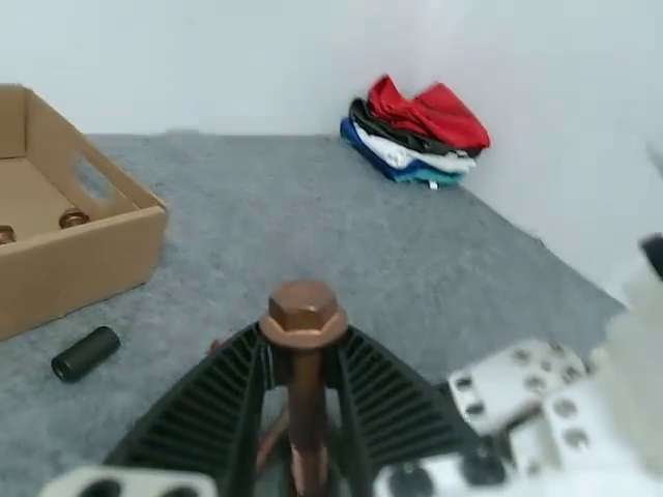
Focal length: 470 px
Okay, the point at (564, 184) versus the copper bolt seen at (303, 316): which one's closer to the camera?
The copper bolt seen at (303, 316) is nearer the lens.
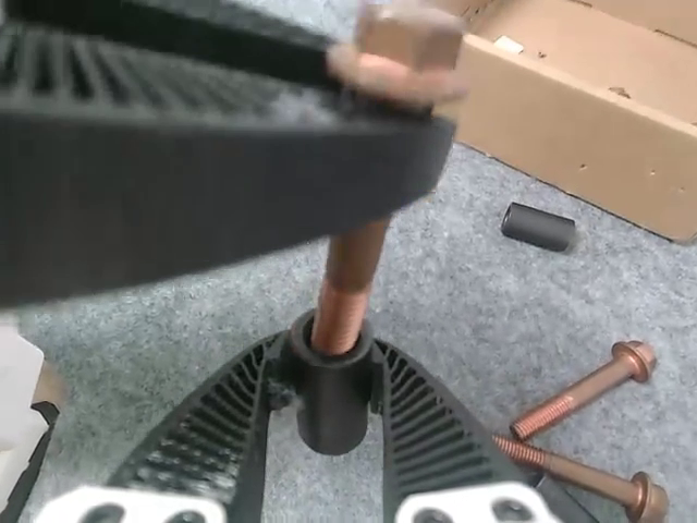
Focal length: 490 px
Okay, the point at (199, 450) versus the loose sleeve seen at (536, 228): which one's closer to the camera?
The point at (199, 450) is nearer the lens.
